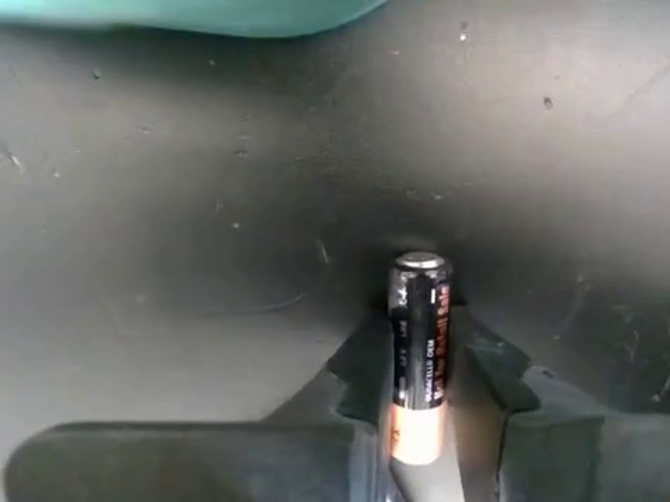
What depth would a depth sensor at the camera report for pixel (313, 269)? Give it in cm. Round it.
9 cm
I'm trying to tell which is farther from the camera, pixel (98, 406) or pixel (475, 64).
pixel (98, 406)
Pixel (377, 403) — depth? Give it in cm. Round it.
7 cm
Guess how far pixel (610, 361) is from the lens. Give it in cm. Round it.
10 cm
